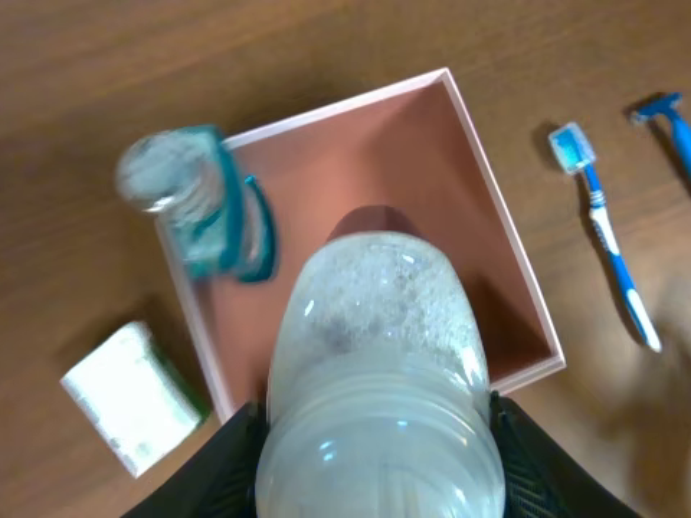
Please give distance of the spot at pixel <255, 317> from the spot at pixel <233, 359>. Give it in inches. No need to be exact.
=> 2
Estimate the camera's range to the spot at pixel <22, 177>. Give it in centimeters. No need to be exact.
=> 38
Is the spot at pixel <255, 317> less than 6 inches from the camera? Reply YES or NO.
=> NO
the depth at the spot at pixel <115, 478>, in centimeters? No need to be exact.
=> 35
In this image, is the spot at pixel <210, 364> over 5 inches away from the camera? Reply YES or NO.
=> YES
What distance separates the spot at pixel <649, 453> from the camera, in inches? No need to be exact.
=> 13
